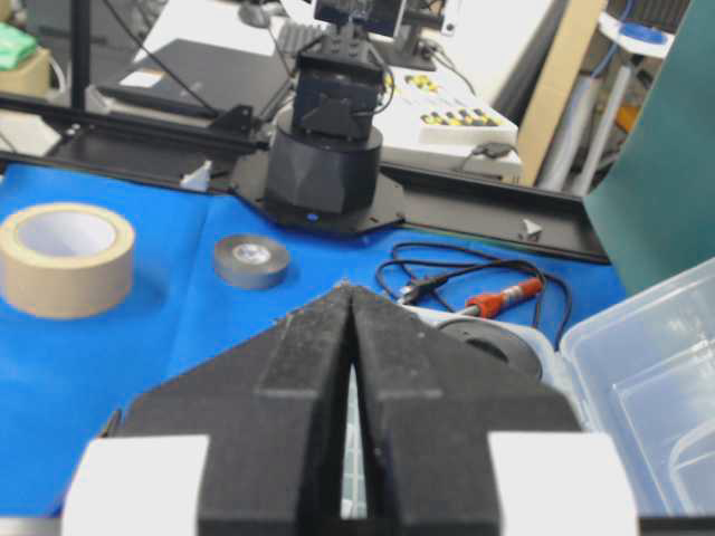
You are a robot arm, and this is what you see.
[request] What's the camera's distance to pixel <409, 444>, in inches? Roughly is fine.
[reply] ~3 in
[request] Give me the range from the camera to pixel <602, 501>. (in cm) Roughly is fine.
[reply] ~8 cm
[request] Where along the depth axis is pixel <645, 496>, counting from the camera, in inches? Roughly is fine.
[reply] ~19 in
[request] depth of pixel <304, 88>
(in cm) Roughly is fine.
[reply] ~73 cm
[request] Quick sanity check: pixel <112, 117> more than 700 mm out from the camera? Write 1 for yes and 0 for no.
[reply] 1
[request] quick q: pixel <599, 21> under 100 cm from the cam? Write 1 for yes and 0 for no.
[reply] 0
